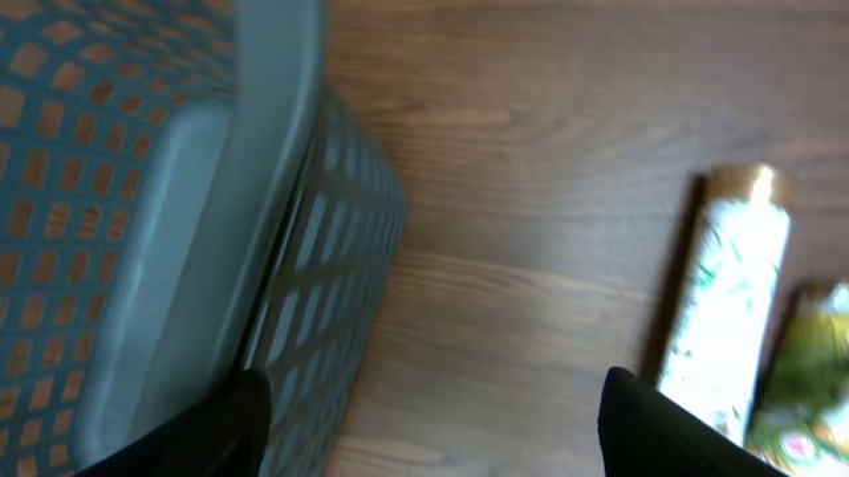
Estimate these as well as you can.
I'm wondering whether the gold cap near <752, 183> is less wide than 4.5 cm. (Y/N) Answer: Y.
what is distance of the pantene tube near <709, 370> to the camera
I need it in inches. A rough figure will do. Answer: Approximately 11 in.
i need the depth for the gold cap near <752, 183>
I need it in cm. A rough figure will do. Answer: Approximately 27 cm.
